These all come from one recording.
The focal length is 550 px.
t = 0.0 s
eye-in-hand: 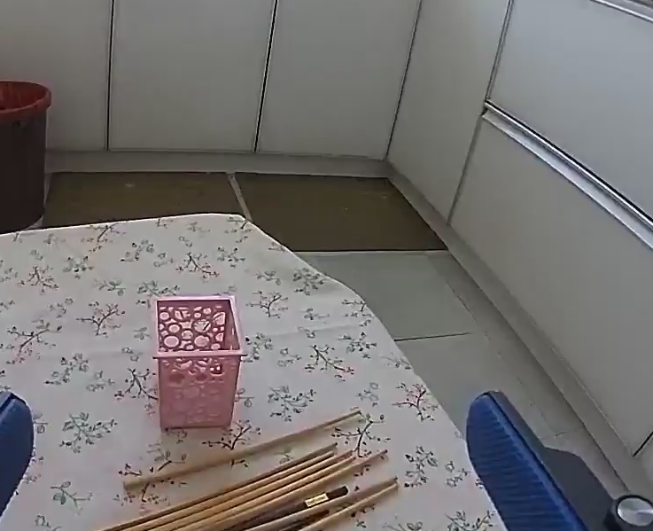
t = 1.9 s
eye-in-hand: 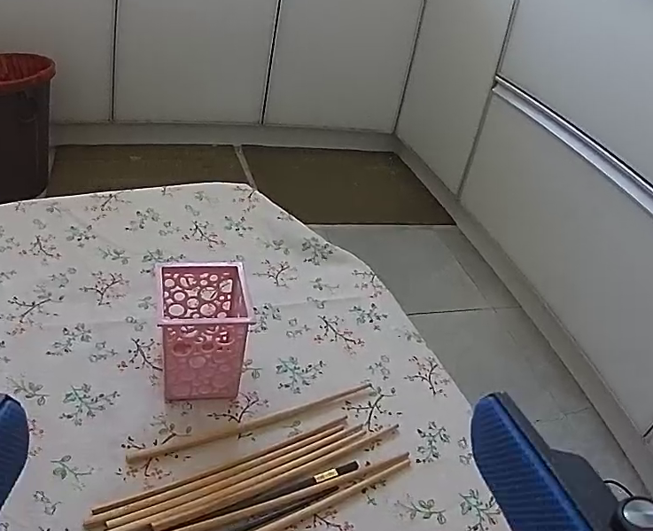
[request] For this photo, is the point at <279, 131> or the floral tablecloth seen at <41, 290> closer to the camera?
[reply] the floral tablecloth seen at <41, 290>
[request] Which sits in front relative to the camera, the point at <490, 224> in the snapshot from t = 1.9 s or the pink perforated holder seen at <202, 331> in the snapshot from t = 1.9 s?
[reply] the pink perforated holder seen at <202, 331> in the snapshot from t = 1.9 s
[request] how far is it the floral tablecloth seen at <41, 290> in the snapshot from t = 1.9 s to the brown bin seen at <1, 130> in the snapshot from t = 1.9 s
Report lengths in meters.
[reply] 0.635 m
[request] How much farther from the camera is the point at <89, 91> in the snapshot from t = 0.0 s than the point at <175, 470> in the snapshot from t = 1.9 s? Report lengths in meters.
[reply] 0.801 m
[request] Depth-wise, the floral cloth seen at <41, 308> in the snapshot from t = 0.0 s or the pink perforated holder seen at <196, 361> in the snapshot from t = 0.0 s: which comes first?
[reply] the pink perforated holder
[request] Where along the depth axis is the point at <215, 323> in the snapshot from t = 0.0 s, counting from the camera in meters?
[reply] 0.484 m
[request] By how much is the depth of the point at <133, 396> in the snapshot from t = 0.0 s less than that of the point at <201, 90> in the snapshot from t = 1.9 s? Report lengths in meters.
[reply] 0.827 m
